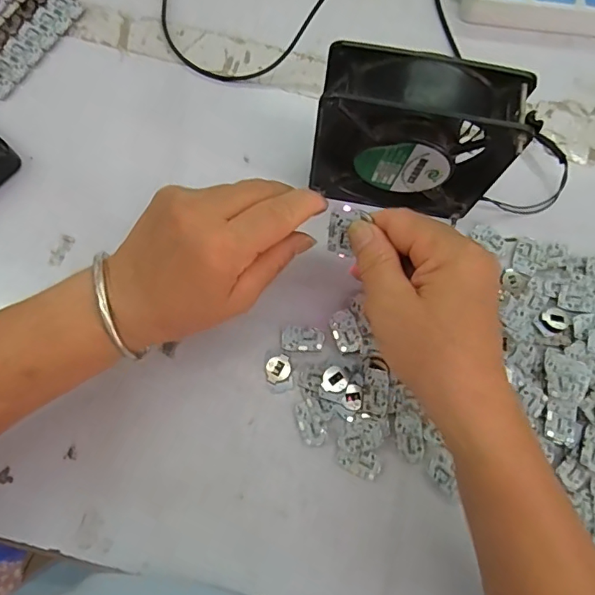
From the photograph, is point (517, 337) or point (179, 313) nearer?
point (179, 313)

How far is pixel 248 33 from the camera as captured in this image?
0.420 meters

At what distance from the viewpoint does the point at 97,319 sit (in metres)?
0.257

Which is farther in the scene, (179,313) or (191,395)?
(191,395)

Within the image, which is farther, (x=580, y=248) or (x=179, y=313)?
(x=580, y=248)

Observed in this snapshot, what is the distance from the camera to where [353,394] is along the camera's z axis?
0.335m

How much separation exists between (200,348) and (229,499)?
0.102m

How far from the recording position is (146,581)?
1.009ft

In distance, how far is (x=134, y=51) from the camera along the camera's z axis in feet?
1.338

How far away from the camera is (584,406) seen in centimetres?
33.2

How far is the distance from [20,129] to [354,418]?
336 mm

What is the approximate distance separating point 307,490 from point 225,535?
0.060 m

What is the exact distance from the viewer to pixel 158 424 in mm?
335

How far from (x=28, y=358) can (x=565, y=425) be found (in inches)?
12.97

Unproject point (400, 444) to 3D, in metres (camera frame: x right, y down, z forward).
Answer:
(0.069, 0.099, 0.331)

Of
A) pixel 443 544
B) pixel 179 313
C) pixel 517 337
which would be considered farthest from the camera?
pixel 517 337

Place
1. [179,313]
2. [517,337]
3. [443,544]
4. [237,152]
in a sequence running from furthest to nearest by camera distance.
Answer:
[237,152] > [517,337] > [443,544] > [179,313]

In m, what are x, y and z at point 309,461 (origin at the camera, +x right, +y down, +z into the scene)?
(0.008, 0.110, 0.329)

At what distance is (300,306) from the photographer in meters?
0.348

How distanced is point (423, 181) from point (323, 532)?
24.2cm

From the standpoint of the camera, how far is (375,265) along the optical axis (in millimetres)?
255

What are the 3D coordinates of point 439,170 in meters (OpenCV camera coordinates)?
(0.091, -0.082, 0.316)

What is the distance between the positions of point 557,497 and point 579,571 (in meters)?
0.033
